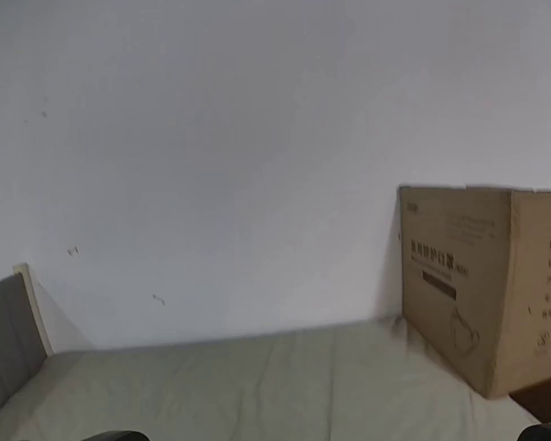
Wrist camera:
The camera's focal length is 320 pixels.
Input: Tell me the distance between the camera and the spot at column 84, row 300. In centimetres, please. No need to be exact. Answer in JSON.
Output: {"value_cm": 112}
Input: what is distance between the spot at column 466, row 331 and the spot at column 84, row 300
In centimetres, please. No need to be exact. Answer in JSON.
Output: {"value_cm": 132}
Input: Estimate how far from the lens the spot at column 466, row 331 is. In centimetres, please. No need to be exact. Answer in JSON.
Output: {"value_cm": 67}
